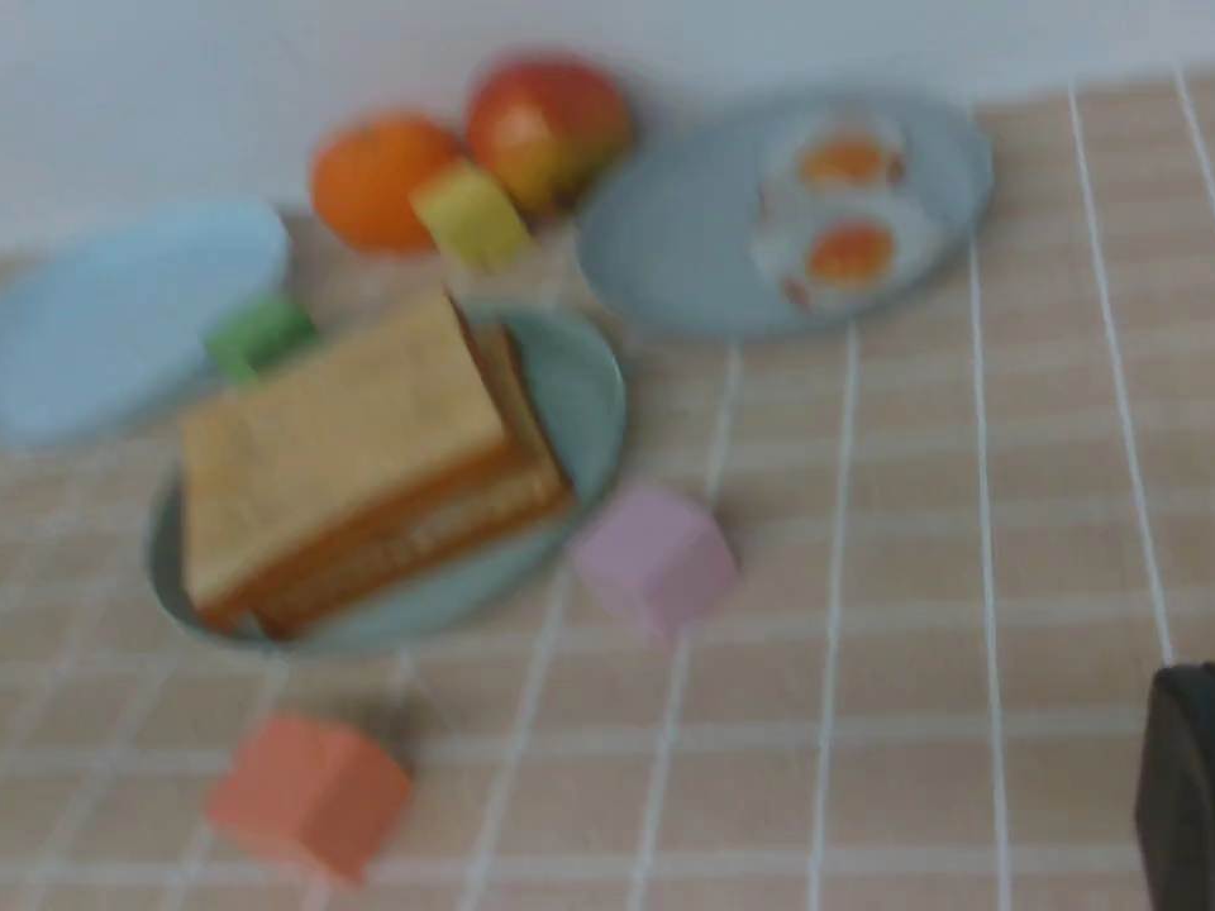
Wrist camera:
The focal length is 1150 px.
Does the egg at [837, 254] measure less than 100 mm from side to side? yes
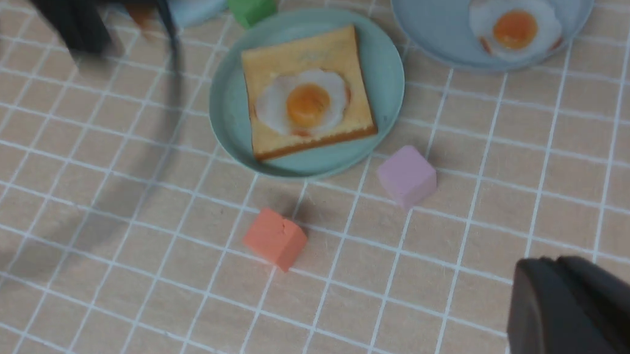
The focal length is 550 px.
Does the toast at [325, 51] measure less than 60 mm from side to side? no
